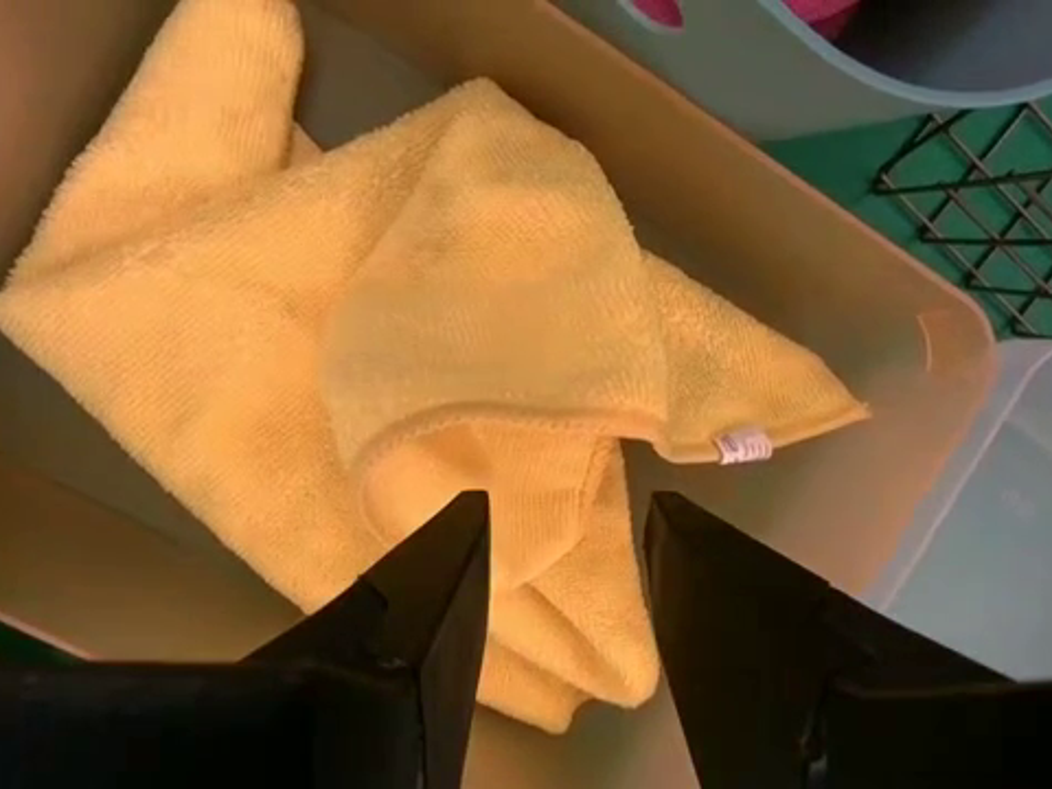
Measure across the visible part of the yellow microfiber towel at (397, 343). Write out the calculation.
True size ≈ 18.7 cm
Opposite edges: (109, 123), (631, 522)
Size in the image = sqrt((631 - 109)^2 + (522 - 123)^2) = 657 px
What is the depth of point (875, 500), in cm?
21.3
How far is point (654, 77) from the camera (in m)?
0.164
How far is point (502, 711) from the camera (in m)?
0.229
